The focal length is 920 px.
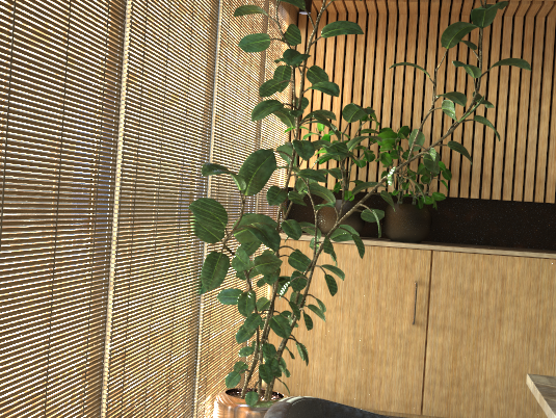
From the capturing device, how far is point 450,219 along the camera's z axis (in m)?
7.54

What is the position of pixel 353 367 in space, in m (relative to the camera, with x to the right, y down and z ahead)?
(0.56, 1.17, 6.84)

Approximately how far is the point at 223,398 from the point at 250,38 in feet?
6.37

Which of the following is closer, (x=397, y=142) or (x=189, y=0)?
(x=189, y=0)

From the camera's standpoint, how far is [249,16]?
5545 mm

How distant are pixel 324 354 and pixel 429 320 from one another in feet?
2.64

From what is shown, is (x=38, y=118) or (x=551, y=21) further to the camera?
(x=551, y=21)

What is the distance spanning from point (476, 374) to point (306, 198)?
201 centimetres

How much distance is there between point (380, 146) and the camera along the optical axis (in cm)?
742

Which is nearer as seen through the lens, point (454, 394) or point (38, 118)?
point (38, 118)

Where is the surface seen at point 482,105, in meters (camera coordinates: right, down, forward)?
(1.59, -0.81, 7.31)

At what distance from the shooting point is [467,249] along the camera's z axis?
671 cm

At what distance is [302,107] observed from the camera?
4.76 metres

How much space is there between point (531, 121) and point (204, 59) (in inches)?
143

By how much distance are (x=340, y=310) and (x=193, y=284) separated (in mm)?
2499

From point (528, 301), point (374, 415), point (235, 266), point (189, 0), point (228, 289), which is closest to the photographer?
point (374, 415)

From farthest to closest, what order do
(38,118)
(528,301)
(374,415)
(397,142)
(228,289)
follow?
(397,142), (528,301), (228,289), (374,415), (38,118)

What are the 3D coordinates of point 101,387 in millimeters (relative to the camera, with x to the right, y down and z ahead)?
(-628, 634, 3243)

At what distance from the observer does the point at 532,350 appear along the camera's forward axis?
6658mm

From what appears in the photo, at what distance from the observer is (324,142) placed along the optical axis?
583 centimetres

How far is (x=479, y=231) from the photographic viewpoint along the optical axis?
750cm

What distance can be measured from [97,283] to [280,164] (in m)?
4.07

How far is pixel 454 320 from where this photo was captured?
674 centimetres
